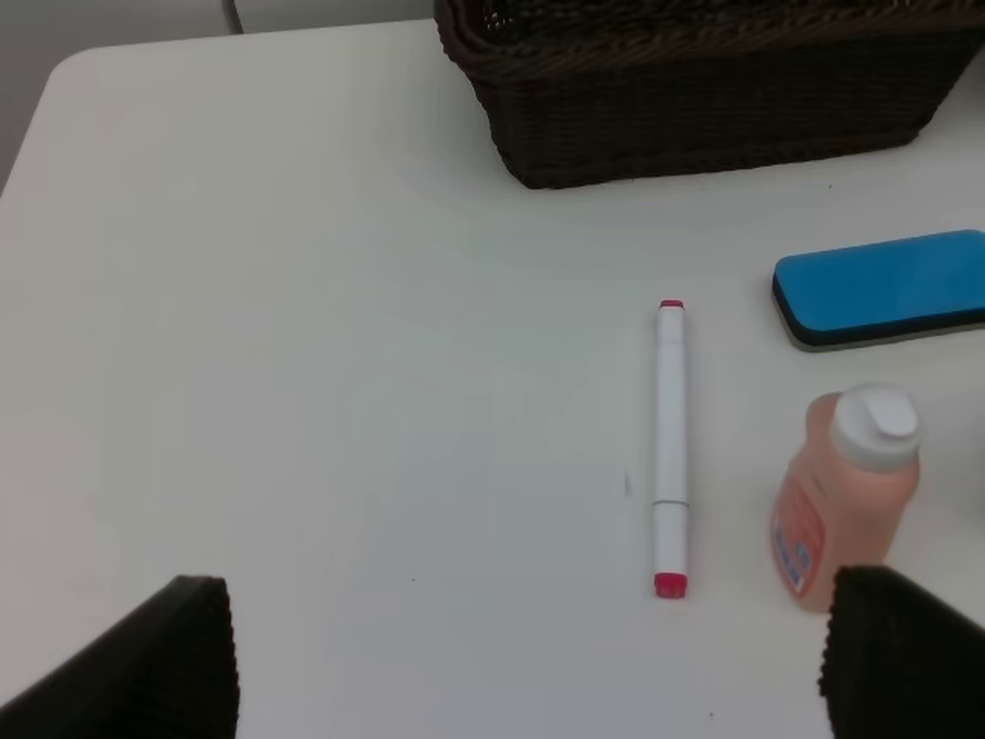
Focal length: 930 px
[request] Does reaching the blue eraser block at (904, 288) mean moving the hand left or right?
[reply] Right, judging by the image.
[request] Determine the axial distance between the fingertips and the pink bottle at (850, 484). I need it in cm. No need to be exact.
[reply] Approximately 16 centimeters.
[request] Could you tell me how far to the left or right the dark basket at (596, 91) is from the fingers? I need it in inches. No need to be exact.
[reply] Probably 2 inches right.
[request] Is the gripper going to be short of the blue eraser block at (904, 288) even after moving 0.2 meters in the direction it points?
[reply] Yes
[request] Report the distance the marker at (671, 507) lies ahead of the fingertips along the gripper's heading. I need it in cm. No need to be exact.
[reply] It's 23 centimeters.
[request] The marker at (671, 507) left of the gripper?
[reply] No
